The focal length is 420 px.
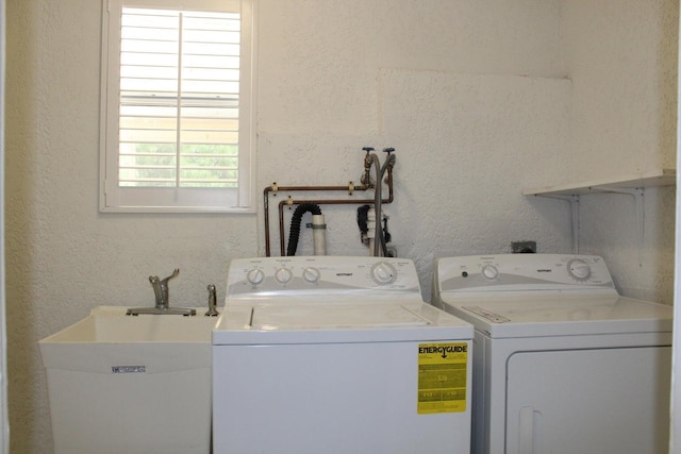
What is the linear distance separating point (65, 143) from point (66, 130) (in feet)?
0.19

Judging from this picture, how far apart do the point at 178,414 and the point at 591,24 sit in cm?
247

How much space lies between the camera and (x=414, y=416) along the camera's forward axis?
3.79 ft

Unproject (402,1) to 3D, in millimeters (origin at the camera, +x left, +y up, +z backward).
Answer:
(-313, 1133, -2131)

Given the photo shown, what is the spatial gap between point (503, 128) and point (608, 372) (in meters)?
1.30

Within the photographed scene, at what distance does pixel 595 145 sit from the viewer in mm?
2041

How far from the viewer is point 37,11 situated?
6.25ft

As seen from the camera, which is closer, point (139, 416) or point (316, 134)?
point (139, 416)

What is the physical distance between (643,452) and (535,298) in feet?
1.92

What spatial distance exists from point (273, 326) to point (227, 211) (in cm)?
95

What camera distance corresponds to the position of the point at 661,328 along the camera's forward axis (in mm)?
1297

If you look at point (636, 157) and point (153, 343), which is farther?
point (636, 157)

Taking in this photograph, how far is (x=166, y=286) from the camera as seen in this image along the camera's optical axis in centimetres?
183

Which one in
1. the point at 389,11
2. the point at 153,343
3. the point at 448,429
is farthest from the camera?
the point at 389,11

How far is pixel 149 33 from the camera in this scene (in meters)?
1.97

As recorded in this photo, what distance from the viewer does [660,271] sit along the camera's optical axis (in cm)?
170

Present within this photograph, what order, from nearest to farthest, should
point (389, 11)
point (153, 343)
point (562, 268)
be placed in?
point (153, 343)
point (562, 268)
point (389, 11)

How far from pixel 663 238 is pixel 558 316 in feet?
2.36

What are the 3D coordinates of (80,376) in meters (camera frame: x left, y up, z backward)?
(0.86, -0.49, -1.40)

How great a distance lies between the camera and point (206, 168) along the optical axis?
198cm

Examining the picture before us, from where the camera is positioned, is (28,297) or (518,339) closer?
(518,339)

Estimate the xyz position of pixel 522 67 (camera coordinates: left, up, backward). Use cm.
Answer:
(-96, 84, -222)

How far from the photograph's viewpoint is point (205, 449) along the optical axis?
1439 mm
